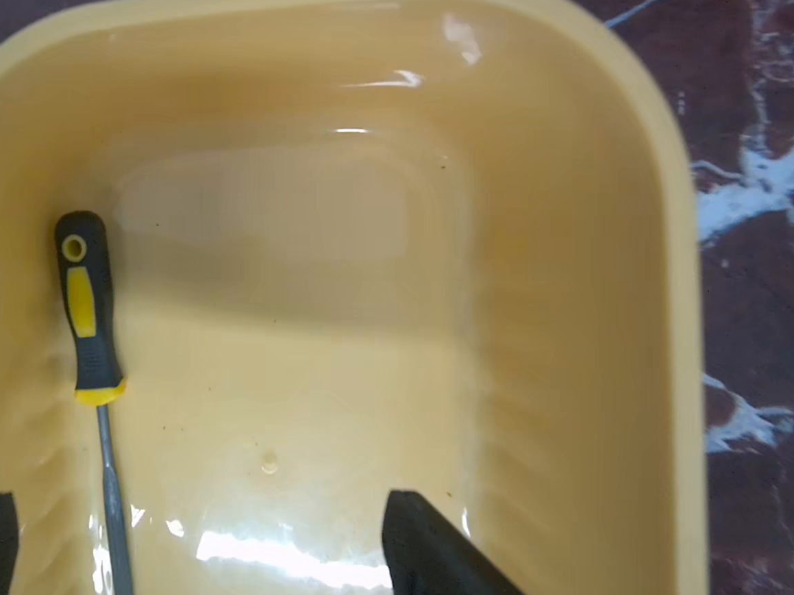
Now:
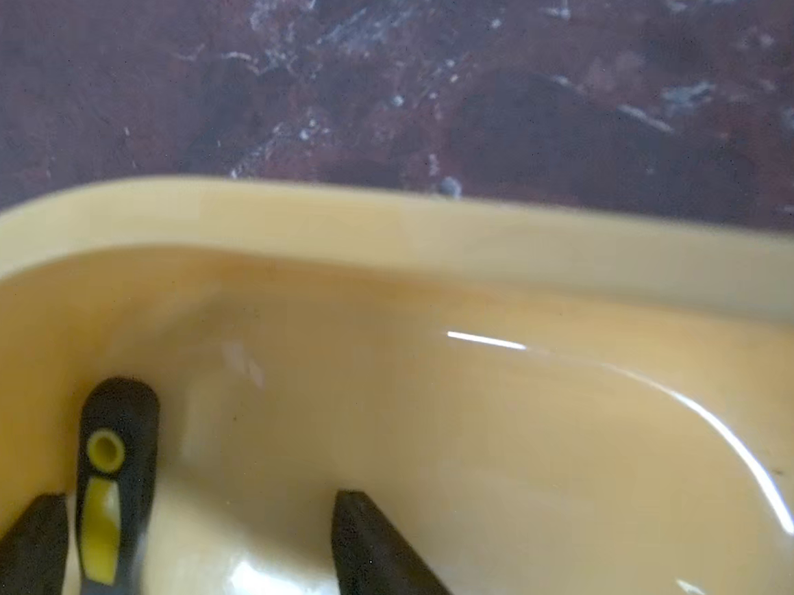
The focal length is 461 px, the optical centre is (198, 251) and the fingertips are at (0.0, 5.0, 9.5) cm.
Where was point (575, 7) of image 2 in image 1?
out of view
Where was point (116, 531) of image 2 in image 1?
[91, 300]
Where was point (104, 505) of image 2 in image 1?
[80, 284]
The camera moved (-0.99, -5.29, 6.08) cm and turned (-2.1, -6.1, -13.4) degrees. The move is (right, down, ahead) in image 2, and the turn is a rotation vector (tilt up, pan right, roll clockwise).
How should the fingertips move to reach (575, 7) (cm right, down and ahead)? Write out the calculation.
In image 1: out of view, so can't triangulate
Depth ≈ 9.0 cm
Right of the camera ≈ 7.4 cm
Down from the camera ≈ -4.5 cm
From the fingertips = (right, down, depth) − fingertips = (7.4, -4.5, 9.0) − (0.0, 5.0, 9.5) = (7.4, -9.5, -0.5) cm
Is that point where the fingertips would close? no
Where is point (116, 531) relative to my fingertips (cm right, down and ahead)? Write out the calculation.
In image 1: (91, 300)
Lens distortion: small
Corrected for the turn = (91, 300) rotated by (2.1, 6.1, 13.4) degrees = (135, 262)
Shift in y = 262 − 531 = -269 px
Pixels from centre = 262 − 251 = 11 px
Depth = (focal length × move down − pixels from centre × move ahead) / shift = (461 × (-5.29) − 11 × 6.08) / (-269) = (-2438.69 − 66.88) / (-269) = -2505.57 / (-269) = 9.3 cm
Right of the camera ≈ -1.7 cm
Down from the camera ≈ 5.3 cm
From the fingertips = (right, down, depth) − fingertips = (-1.7, 5.3, 9.3) − (0.0, 5.0, 9.5) = (-1.7, 0.3, -0.2) cm
Is that point where the fingertips would close? yes
